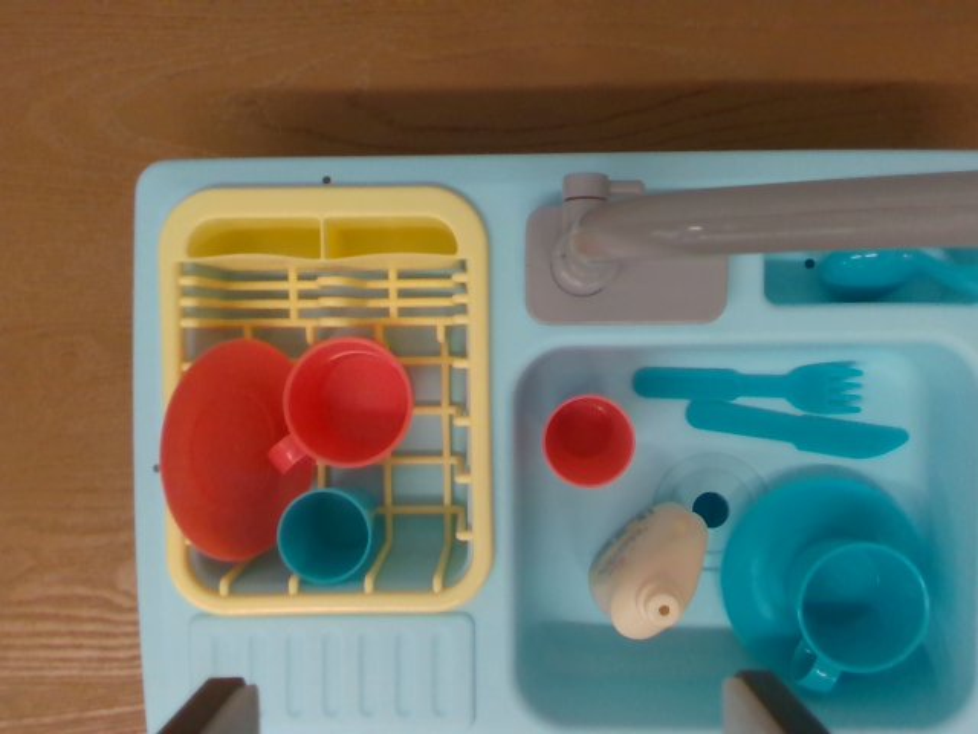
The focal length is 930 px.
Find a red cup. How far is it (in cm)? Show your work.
Location: (589, 441)
Opposite edges: (543, 441), (634, 441)
Apparent size = 634 - 543 = 91 px
Actual size ≈ 4.3 cm
Depth = focal length · actual size / apparent size = 930 · 4.3 / 91 = 43.9 cm
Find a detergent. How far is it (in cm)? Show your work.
Location: (651, 563)
Opposite edges: (605, 614), (706, 525)
Apparent size = √((706 - 605)² + (614 - 525)²) = 135 px
Actual size ≈ 6.1 cm
Depth = focal length · actual size / apparent size = 930 · 6.1 / 135 = 42.0 cm
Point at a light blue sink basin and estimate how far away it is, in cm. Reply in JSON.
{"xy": [558, 659], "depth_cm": 45.2}
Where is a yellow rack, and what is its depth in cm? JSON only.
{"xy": [474, 459], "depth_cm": 39.8}
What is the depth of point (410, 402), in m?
0.415
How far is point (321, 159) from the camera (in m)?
0.410
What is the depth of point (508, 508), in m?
0.405
